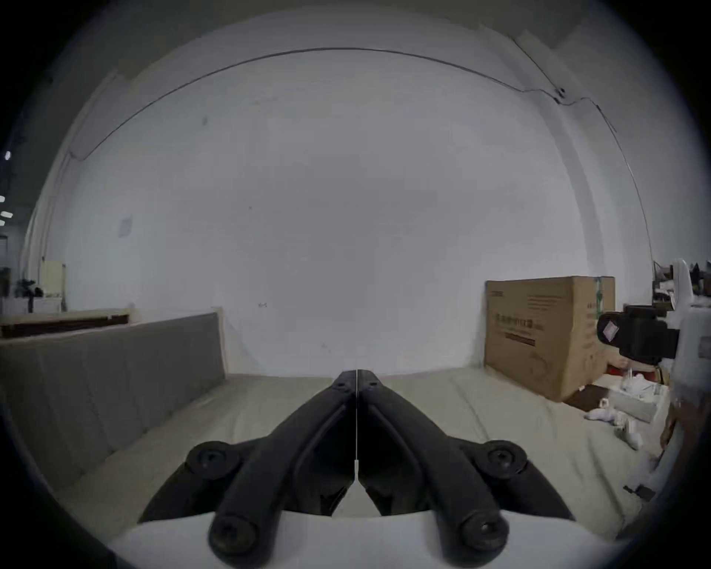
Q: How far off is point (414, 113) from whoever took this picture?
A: 108.6 cm.
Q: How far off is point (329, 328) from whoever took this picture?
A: 104.5 cm.
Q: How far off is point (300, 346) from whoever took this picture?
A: 103.4 cm.
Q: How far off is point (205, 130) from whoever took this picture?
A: 103.0 cm.
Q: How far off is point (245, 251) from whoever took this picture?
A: 103.4 cm.
